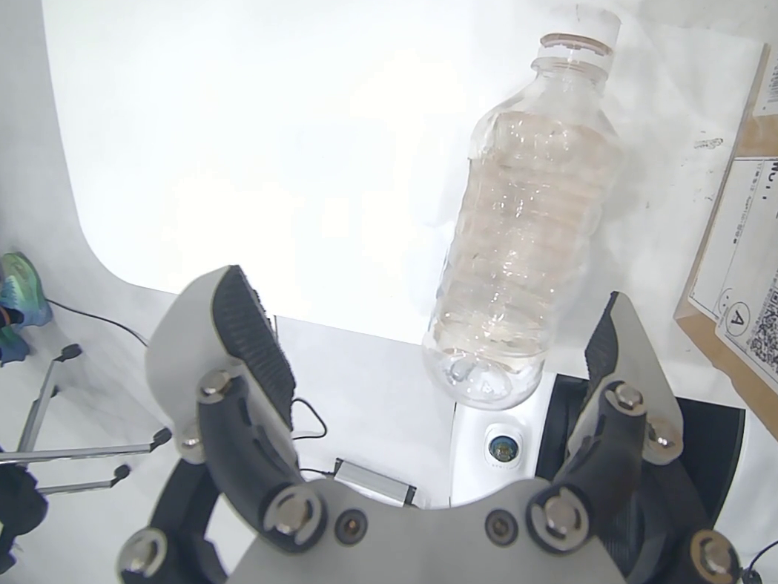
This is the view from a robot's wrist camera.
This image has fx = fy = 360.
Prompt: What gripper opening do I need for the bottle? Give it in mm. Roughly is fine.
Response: 60mm.

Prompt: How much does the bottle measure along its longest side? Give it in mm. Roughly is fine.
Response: 201mm.

